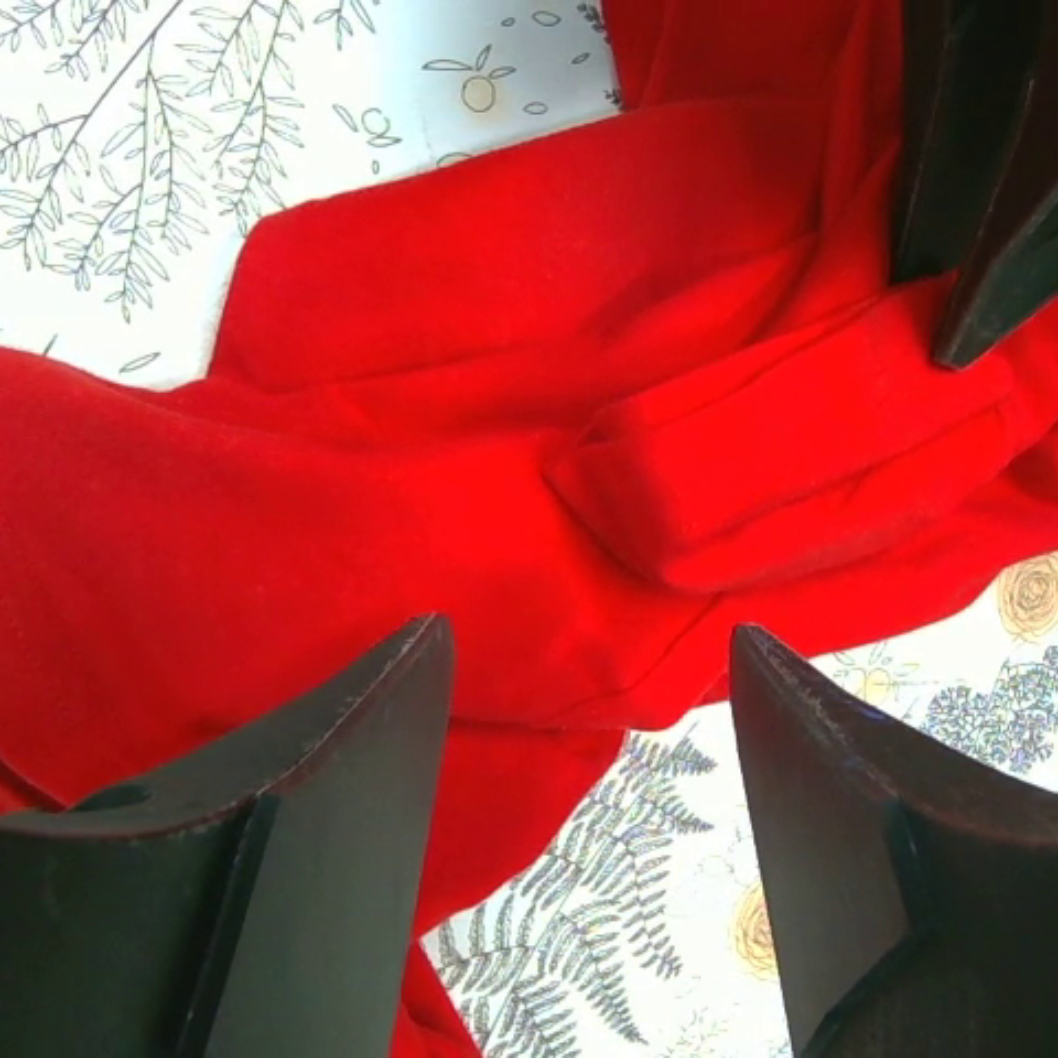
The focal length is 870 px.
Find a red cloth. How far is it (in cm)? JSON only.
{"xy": [591, 391], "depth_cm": 19.7}
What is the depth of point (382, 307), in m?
0.191
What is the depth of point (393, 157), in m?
0.198
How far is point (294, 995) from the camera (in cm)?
7.6
